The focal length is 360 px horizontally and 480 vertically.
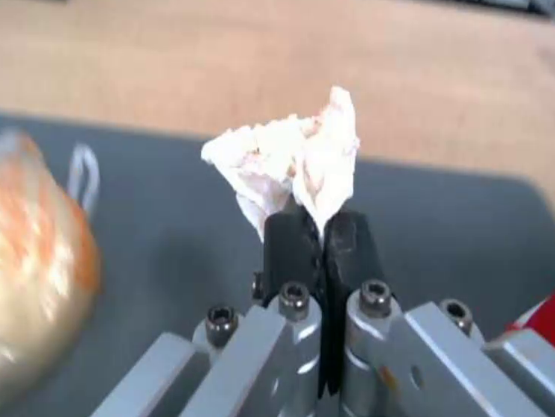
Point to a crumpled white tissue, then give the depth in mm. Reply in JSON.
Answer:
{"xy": [291, 161], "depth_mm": 135}

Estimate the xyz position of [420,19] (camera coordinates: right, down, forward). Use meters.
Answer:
(0.180, -0.178, 0.453)

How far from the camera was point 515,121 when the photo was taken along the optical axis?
358 mm

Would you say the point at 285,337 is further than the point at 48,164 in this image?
No

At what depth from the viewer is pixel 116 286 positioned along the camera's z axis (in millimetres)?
196

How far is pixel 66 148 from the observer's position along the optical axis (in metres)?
0.241

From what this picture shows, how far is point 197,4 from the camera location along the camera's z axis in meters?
0.386

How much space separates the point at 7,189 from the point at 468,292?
0.822 ft

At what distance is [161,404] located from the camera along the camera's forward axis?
69 mm

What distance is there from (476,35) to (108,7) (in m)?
0.430

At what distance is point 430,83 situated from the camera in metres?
0.370

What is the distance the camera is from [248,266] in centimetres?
21.6

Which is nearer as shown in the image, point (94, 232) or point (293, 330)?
point (293, 330)

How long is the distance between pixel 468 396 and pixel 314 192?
0.073 meters

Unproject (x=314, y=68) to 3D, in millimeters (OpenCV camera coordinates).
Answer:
(36, -102, 351)

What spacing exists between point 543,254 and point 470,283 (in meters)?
0.074

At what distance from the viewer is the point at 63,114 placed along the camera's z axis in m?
0.266

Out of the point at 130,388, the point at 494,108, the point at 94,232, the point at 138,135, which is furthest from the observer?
the point at 494,108
